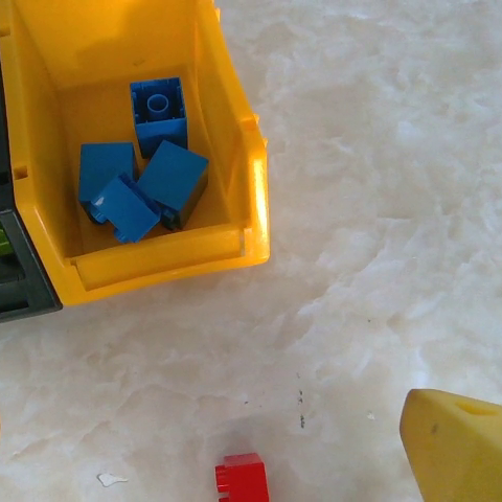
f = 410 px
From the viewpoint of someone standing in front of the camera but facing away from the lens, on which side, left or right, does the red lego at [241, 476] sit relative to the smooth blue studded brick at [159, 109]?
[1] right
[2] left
[1] right
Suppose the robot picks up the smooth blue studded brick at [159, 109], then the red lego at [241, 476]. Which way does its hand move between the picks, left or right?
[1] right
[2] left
[1] right
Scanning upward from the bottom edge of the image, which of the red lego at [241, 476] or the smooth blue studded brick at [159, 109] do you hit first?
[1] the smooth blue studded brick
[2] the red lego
[2] the red lego
